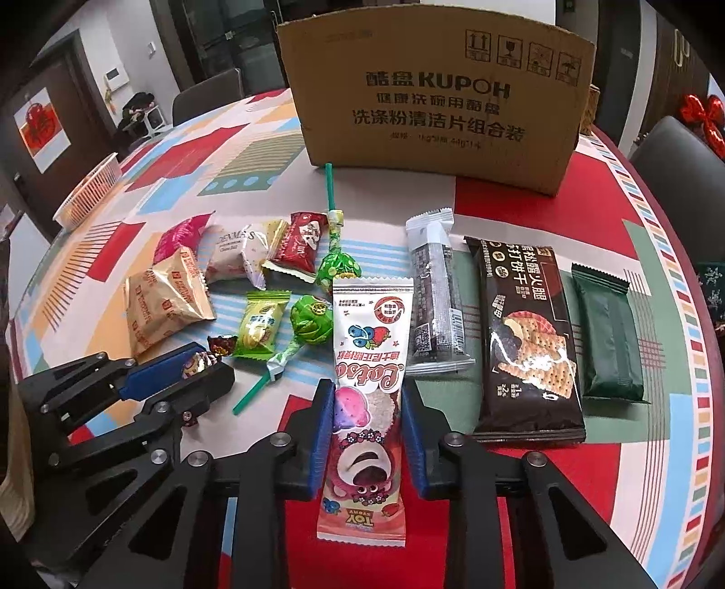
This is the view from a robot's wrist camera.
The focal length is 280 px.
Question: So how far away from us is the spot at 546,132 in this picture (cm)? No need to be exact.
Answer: 14

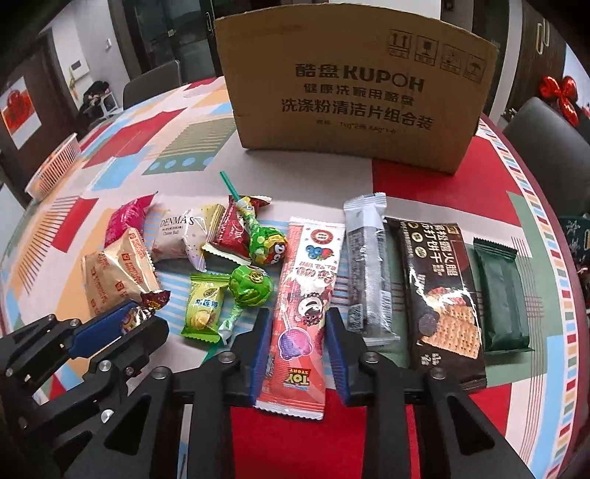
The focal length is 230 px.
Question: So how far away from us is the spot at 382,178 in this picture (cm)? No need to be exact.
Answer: 19

